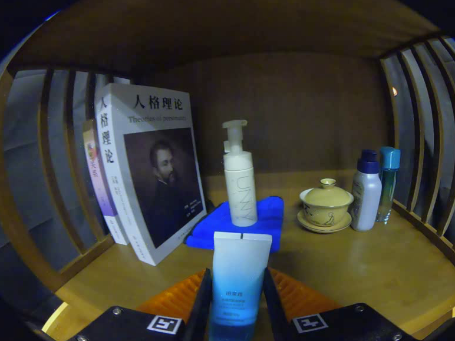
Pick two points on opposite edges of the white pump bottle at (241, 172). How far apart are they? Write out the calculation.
True size ≈ 4.1 cm
Endpoints: (224, 174), (253, 171)
Size in the image = √((253 − 224)² + (174 − 171)²) = 29 px
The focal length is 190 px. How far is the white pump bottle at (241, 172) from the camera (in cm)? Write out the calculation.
Depth = focal length × true size ÷ size in the image = 190 × 4.1 ÷ 29 = 26.9 cm
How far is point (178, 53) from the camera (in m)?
0.258
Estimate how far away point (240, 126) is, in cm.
25.3
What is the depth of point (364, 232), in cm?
24.4
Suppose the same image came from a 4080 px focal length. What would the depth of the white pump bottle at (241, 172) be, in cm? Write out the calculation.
Depth = focal length × true size ÷ size in the image = 4080 × 4.1 ÷ 29 = 576.8 cm
